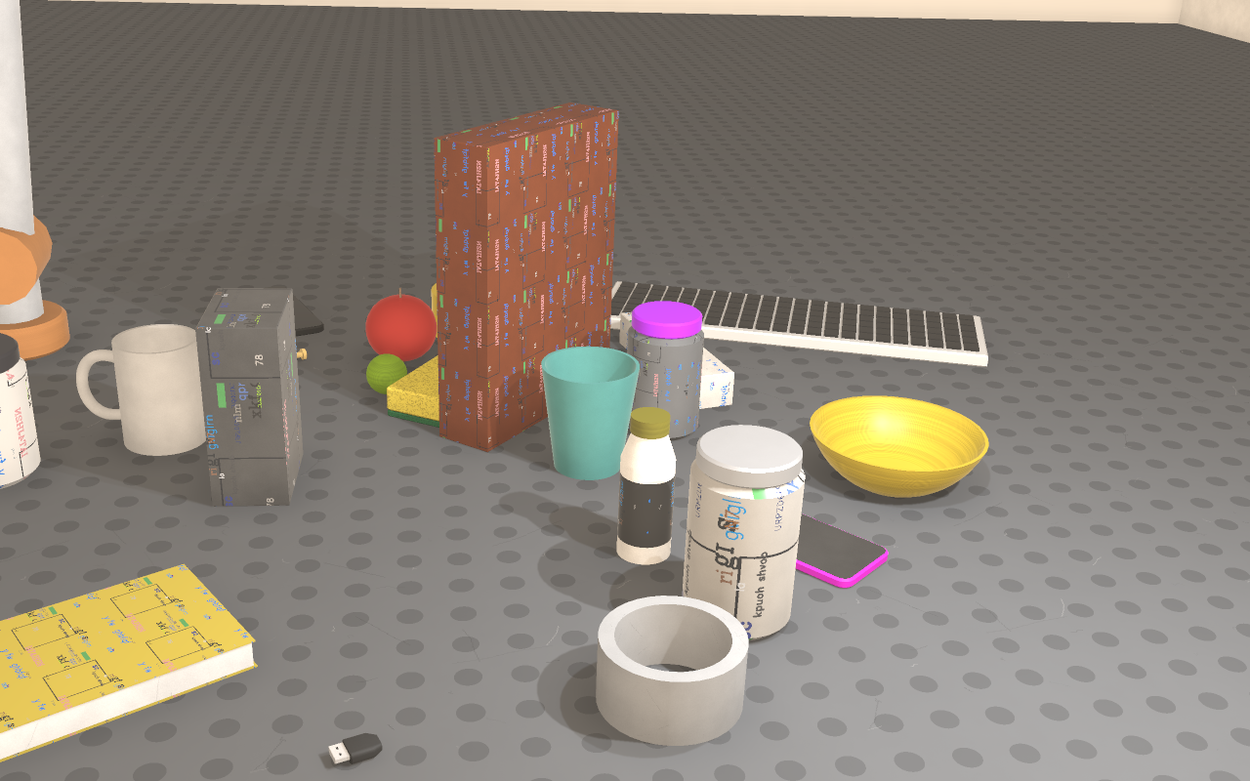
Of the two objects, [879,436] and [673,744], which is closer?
[673,744]

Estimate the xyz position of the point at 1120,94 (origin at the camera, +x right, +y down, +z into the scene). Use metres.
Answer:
(1.141, -0.683, 3.000)

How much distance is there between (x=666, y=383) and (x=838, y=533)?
0.737 feet

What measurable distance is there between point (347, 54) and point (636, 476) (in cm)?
236.4

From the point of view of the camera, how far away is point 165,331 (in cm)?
117.0

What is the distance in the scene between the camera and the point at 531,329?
118.7cm

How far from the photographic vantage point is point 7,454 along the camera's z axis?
106.6cm

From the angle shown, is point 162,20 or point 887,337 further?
point 162,20

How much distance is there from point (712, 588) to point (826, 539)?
171 millimetres

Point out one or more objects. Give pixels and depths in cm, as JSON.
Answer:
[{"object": "jar", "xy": [668, 361], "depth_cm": 117.3}, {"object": "plug", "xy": [355, 749], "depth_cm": 78.3}]

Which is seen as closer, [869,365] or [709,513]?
[709,513]

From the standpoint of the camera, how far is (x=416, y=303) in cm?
134.1

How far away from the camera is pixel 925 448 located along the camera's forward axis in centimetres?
118.9

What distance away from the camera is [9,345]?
106.5cm

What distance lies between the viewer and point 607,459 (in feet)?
3.702

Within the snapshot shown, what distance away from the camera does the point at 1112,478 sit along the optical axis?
117.7 cm

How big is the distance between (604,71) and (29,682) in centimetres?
239.7

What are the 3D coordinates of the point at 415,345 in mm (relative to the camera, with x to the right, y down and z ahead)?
(-214, -46, 1333)
